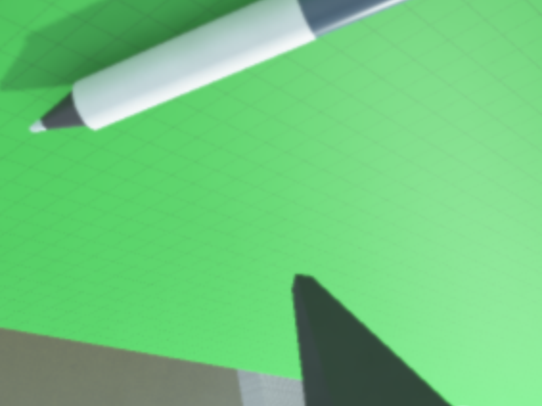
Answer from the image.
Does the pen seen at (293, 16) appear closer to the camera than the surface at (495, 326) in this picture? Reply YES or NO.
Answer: YES
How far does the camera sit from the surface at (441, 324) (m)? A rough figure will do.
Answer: 0.38m
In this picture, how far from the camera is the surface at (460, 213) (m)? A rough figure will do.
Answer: 0.27m
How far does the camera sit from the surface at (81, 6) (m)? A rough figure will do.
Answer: 0.14m
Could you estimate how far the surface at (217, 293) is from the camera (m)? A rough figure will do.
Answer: 0.29m
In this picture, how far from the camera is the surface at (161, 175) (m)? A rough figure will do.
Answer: 0.21m
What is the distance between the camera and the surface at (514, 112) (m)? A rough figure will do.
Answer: 0.21m
